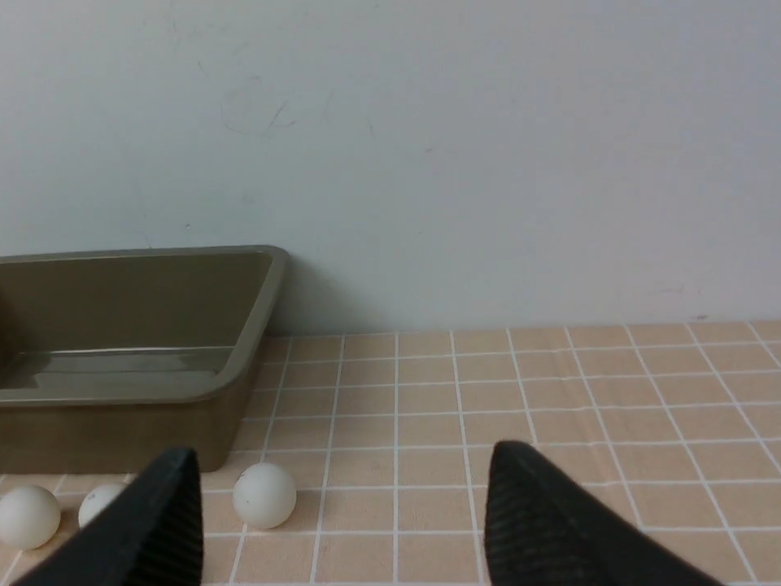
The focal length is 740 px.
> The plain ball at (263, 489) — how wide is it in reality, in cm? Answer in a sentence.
I'd put it at 3.8 centimeters.
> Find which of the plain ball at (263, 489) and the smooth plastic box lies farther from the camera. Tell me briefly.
Farther: the smooth plastic box
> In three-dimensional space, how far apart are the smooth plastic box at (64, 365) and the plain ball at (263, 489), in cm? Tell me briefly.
~30.6 centimeters
